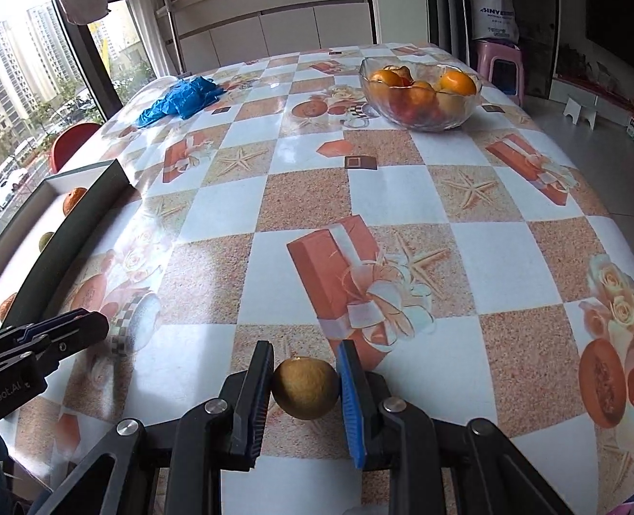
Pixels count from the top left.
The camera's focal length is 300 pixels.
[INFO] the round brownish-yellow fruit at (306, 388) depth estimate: 99mm
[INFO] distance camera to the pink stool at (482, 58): 1144mm
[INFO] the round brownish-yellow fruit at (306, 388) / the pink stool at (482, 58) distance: 1787mm
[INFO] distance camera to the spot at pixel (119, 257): 201mm
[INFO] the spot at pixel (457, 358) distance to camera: 125mm
